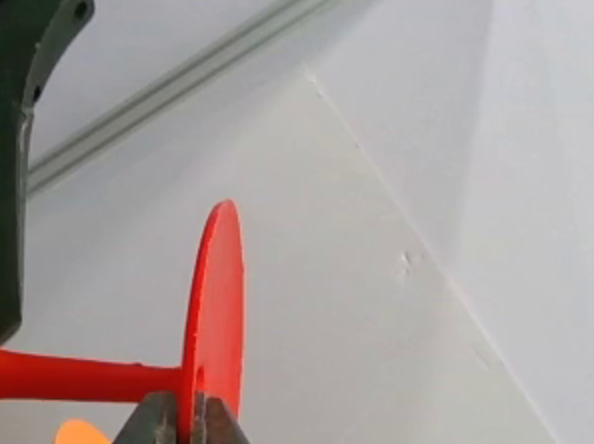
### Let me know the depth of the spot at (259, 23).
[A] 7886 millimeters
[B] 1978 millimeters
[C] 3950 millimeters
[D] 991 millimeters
D

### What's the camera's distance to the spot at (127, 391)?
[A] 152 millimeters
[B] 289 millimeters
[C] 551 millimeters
A

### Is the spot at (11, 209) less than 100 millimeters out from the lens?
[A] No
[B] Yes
A

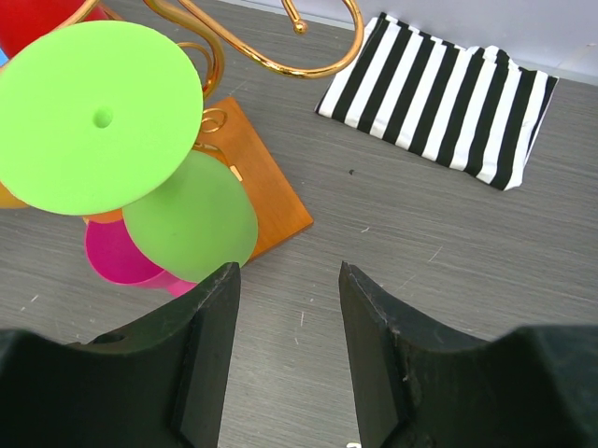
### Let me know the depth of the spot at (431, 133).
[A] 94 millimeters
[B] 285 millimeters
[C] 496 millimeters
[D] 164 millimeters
C

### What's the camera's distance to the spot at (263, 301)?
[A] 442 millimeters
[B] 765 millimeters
A

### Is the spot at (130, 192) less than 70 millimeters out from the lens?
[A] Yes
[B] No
B

